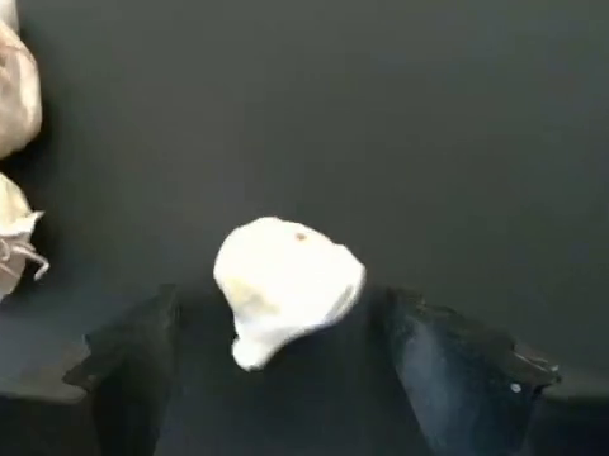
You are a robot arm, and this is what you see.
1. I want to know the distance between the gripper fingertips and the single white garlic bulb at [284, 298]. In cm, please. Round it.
2 cm
